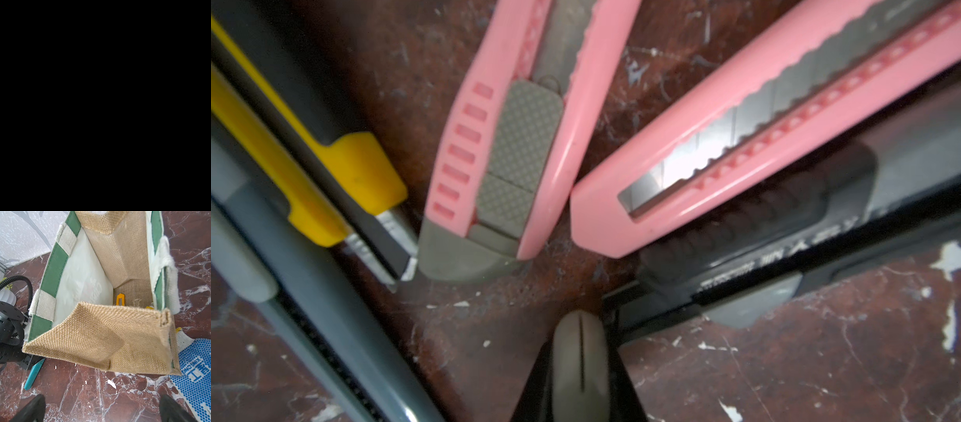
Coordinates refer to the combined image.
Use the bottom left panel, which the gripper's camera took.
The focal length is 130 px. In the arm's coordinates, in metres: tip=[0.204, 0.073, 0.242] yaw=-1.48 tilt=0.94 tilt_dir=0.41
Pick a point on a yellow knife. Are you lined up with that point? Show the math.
Yellow knife: at (120, 299)
Where the gripper would land, going straight down: (142, 391)
Error right in the image ≈ -0.033 m
Error up in the image ≈ 0.232 m
Image right, in the arm's axes = (cos(yaw), sin(yaw)) = (cos(-1.48), sin(-1.48)) = (0.091, -0.996)
Image up, in the arm's axes = (-sin(yaw), cos(yaw)) = (0.996, 0.091)
Move = error right × image right + error up × image up = -0.033 × (0.091, -0.996) + 0.232 × (0.996, 0.091) = (0.228, 0.054) m
Goal = tip + move = (0.204, 0.073) + (0.228, 0.054) = (0.432, 0.127) m
Distance to move = √(0.228² + 0.054²) = 0.234 m
Lined up (within 0.02 m)? 0.234 ≥ 0.02, so no
